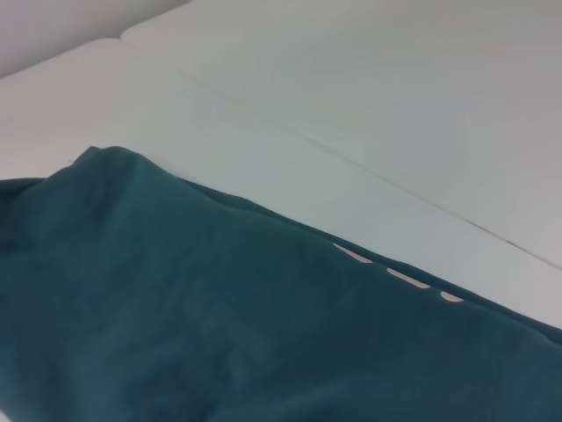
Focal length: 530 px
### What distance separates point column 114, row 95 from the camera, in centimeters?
Around 61.2 centimeters.

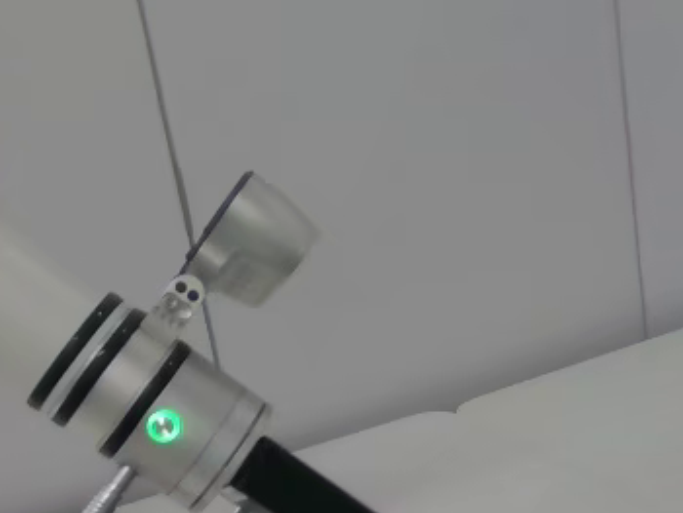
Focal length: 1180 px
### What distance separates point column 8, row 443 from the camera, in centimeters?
Around 81.4 centimeters.

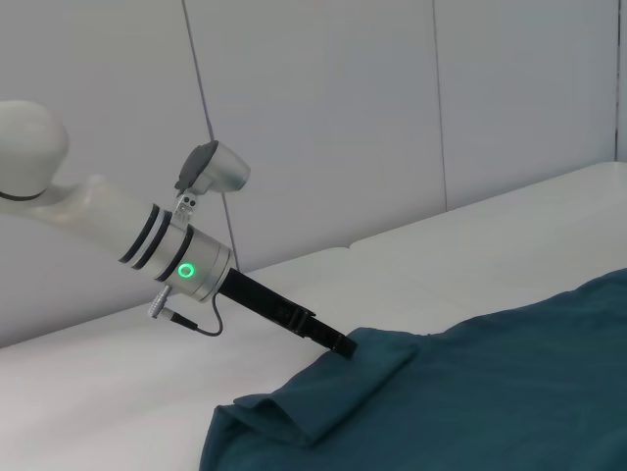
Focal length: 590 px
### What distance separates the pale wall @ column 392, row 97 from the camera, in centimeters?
Around 92.2 centimeters.

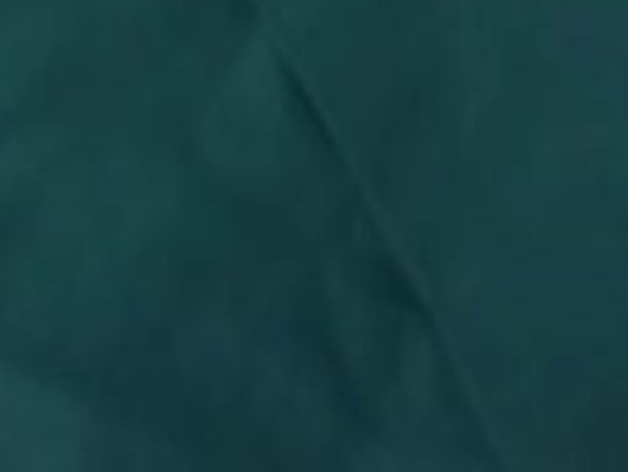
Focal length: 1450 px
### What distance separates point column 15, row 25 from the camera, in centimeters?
Around 22.8 centimeters.

